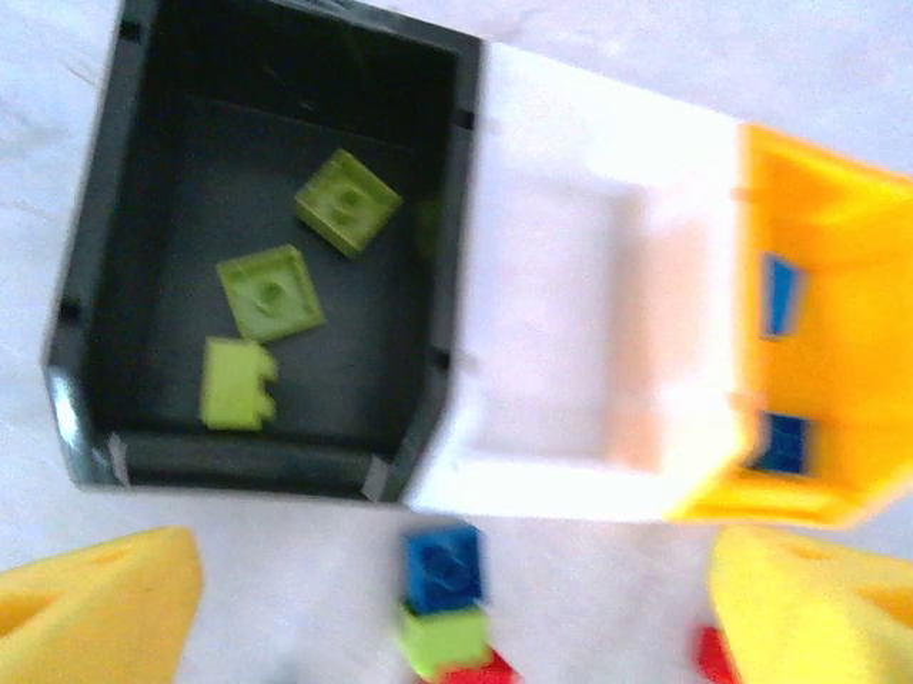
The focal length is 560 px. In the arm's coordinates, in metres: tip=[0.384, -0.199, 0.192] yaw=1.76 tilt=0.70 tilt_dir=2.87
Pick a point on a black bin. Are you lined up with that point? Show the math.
Black bin: at (187, 171)
Where the gripper would land if lowered straight down: (328, 488)
Gap right in the image: about -0.061 m
Gap up in the image: about 0.134 m
Image right, in the arm's axes = (cos(yaw), sin(yaw)) = (cos(1.76), sin(1.76)) = (-0.188, 0.982)
Image up, in the arm's axes = (-sin(yaw), cos(yaw)) = (-0.982, -0.188)
Move = gap right * image right + gap up * image up = -0.061 * (-0.188, 0.982) + 0.134 * (-0.982, -0.188) = (-0.120, -0.085) m
Goal = tip + move = (0.384, -0.199) + (-0.120, -0.085) = (0.264, -0.284) m
Distance to move = sqrt((-0.120)^2 + (-0.085)^2) = 0.147 m
Lined up (within 0.02 m)? 0.147 >= 0.02, so no
